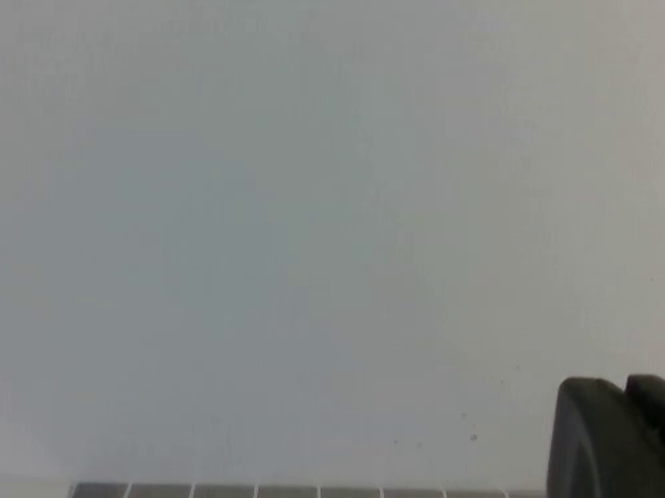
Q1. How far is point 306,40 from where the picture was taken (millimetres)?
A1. Roughly 526 mm from the viewpoint.

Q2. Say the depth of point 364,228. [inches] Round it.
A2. Somewhere near 23 in.

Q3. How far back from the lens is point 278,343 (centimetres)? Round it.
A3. Close to 60 cm.

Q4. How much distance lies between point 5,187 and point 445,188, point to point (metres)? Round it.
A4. Straight line: 0.31 m.

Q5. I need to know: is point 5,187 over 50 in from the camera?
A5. nope

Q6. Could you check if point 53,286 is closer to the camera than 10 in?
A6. nope

